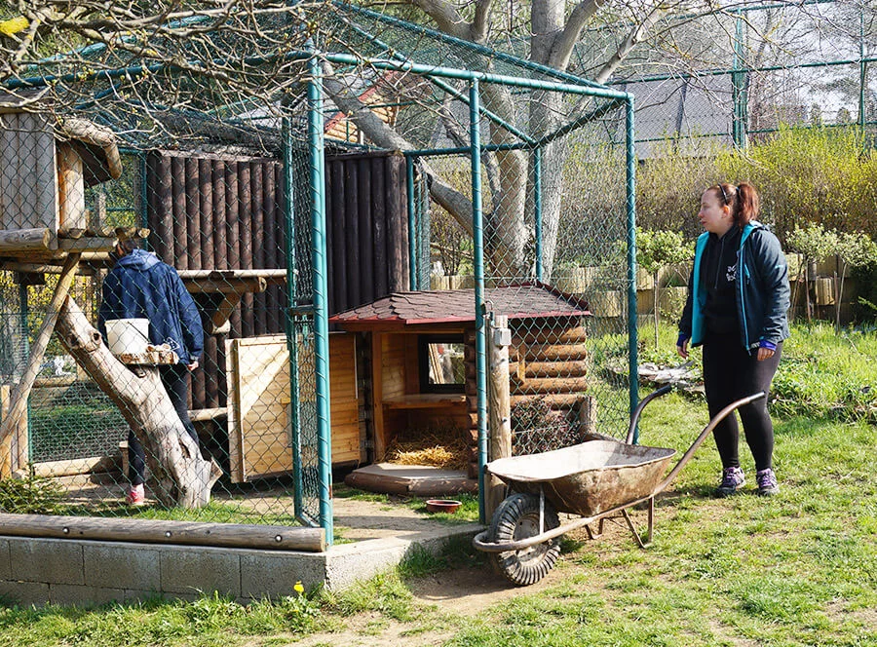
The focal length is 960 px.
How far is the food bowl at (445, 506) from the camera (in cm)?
597.7
